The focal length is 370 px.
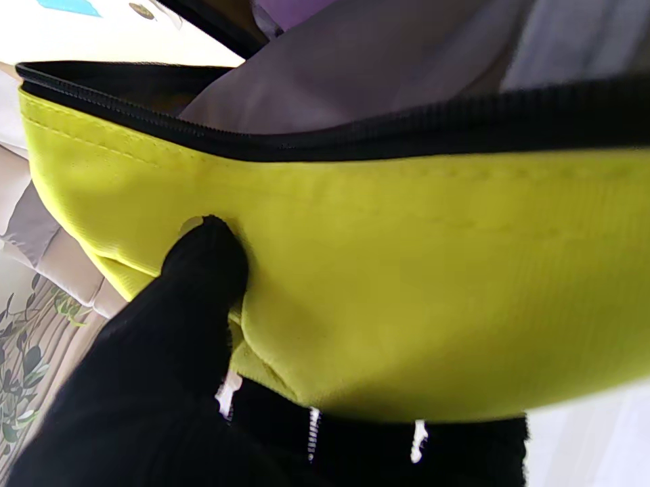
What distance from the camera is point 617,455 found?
0.475 metres

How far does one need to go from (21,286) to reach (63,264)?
0.345 feet

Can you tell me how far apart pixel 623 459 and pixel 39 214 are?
1.041 m

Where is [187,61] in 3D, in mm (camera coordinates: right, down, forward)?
(-167, -221, 434)

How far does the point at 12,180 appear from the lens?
29.33 inches

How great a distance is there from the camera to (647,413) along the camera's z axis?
48.5 centimetres

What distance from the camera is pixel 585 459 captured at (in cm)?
47.4

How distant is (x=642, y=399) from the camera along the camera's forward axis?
491 millimetres

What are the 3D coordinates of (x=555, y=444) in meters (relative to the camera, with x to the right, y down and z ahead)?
(0.276, 0.244, 0.481)

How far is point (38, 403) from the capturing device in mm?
590

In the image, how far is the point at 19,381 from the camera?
0.604m

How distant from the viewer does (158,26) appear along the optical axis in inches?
14.76

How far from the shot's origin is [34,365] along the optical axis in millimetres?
611

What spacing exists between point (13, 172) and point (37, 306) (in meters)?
0.338

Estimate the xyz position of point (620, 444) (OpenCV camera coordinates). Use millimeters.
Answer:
(346, 238, 478)
